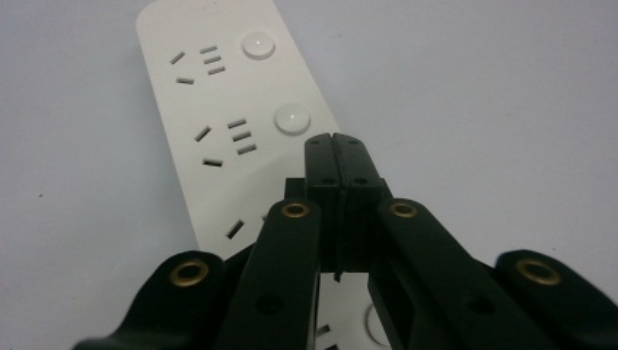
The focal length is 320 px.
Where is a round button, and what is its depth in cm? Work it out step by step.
Location: (292, 118)
Endpoints: (274, 119), (309, 119)
Apparent size = 309 - 274 = 35 px
Actual size ≈ 1.4 cm
Depth = focal length * actual size / apparent size = 320 * 1.4 / 35 = 12.8 cm
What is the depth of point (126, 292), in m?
0.133
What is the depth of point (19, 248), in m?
0.139
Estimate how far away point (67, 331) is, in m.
0.126
